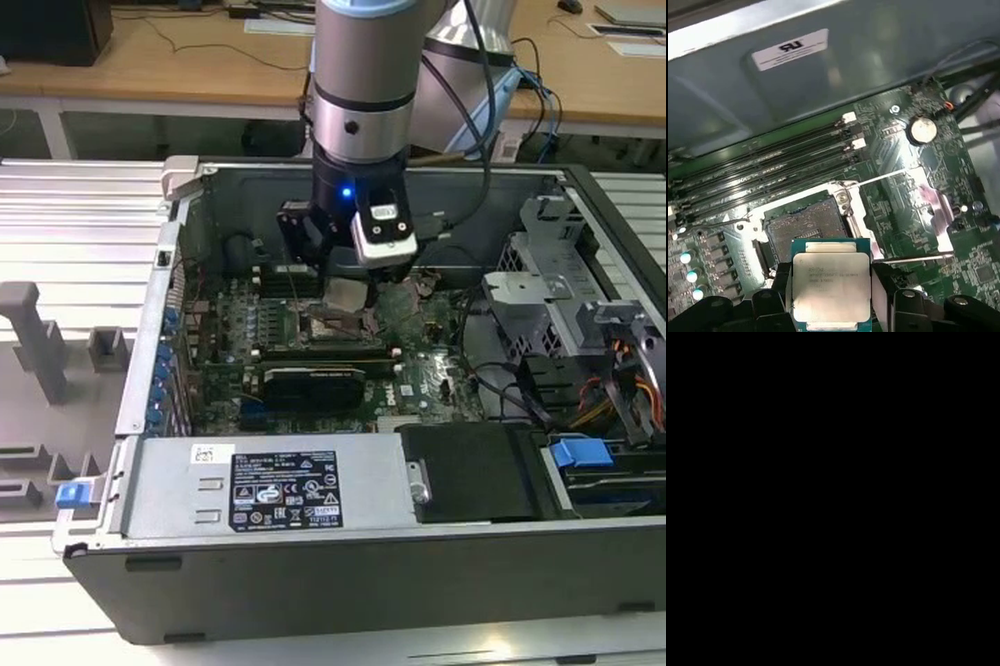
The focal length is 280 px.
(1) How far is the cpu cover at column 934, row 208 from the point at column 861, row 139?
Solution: The distance is about 0.081 metres.
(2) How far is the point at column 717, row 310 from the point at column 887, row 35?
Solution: The distance is about 0.135 metres.
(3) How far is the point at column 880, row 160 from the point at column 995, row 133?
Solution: The distance is about 0.109 metres.
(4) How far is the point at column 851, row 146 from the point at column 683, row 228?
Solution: The distance is about 0.141 metres.
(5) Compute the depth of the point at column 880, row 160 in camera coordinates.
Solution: Roughly 0.221 metres.
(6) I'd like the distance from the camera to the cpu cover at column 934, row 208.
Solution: Around 0.221 metres.
